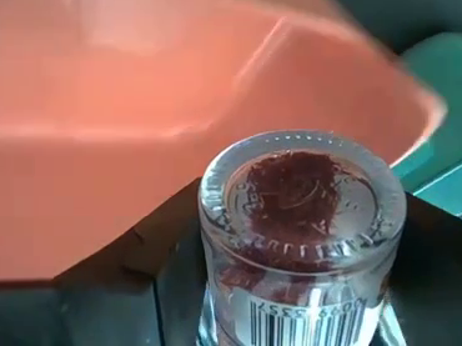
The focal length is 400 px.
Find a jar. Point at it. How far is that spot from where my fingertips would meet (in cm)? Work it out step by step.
Where the fingertips would meet: at (294, 191), depth ≈ 10.9 cm
Jar: at (301, 197), depth ≈ 8.1 cm
Ahead = object depth - fingertip depth = 8.1 - 10.9 = -2.8 cm
Right of the fingertips ≈ -0.1 cm
Down from the fingertips ≈ -0.3 cm
Total distance = √(ahead² + right² + down²) = √((-2.8)² + (-0.1)² + (-0.3)²) = 2.8 cm
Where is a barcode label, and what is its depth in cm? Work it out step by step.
Pixel: (280, 325)
Edges: (236, 319), (361, 325)
Size in the image = √((361 - 236)² + (325 - 319)²) = 125 px
True size ≈ 2.5 cm
Depth = focal length × true size / size in the image = 400 × 2.5 / 125 = 8.0 cm
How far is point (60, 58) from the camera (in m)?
0.15
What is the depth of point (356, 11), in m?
0.20
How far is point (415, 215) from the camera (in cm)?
8.1
